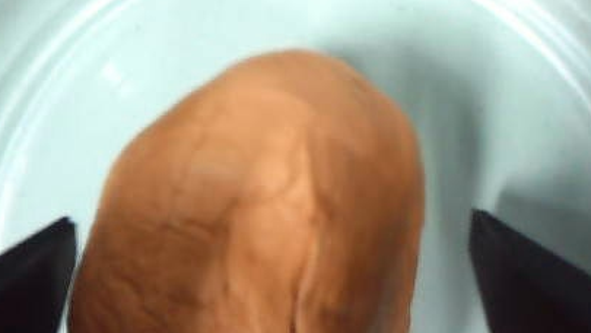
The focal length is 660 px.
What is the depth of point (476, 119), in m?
0.138
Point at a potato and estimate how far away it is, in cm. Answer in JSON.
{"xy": [242, 291], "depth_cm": 8.5}
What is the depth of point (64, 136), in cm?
16.6
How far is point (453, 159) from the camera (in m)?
0.139
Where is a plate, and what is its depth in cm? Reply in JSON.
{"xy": [547, 40], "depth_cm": 13.4}
